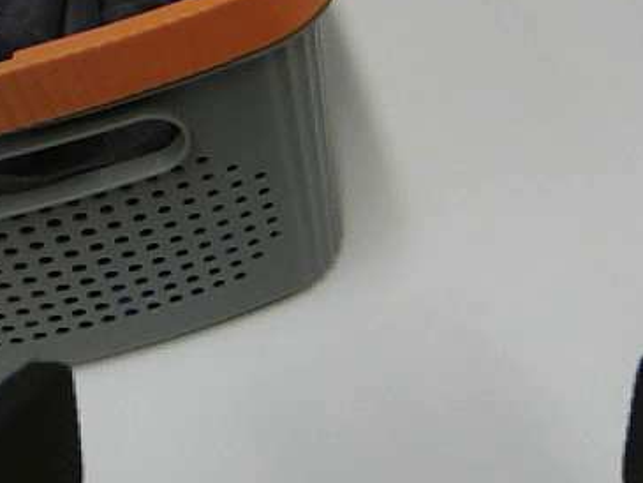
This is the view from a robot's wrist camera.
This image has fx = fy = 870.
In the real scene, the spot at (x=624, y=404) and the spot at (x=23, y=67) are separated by 284 mm, point to point.
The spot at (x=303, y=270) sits 428 mm from the camera.
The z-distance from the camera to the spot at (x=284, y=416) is 404 mm.
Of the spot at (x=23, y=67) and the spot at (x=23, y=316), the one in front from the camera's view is the spot at (x=23, y=67).
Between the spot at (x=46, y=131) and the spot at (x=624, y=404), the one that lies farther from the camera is the spot at (x=624, y=404).
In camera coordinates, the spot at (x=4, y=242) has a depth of 343 mm.
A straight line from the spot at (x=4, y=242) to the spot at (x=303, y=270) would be 143 mm long.
